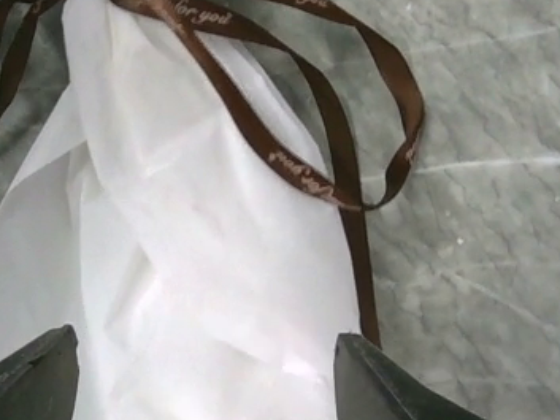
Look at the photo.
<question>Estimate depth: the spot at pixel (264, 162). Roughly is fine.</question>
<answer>0.20 meters.</answer>
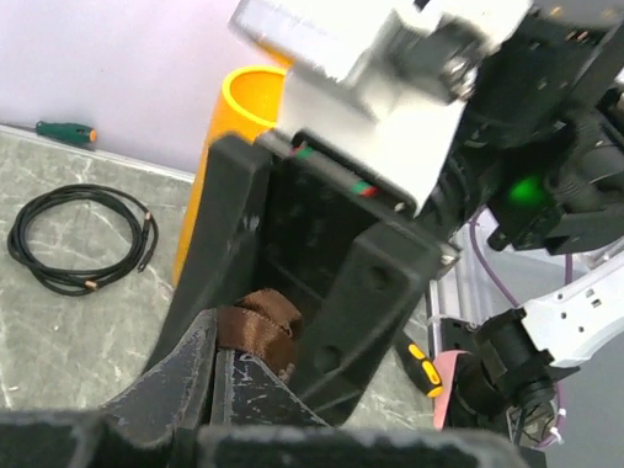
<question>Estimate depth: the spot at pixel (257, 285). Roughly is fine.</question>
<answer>0.21 meters.</answer>
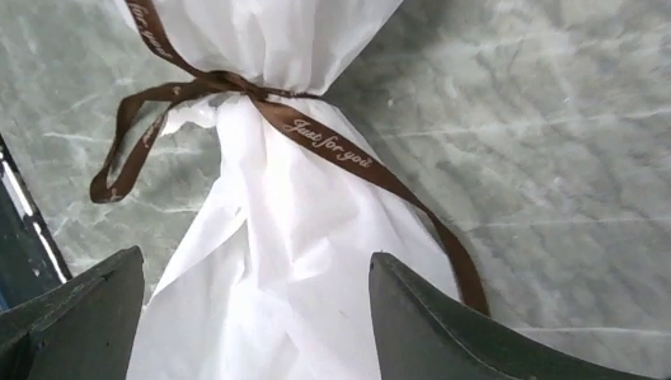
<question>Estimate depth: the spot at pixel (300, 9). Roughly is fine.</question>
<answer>0.15 meters.</answer>
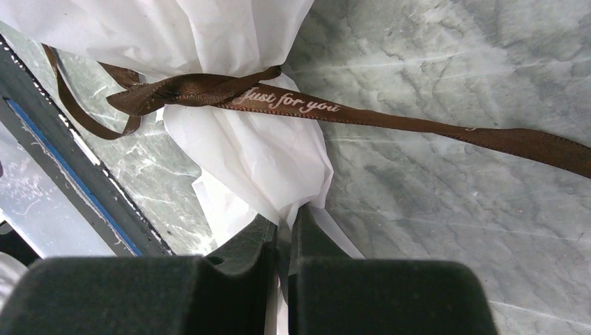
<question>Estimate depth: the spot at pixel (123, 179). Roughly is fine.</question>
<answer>0.24 meters.</answer>
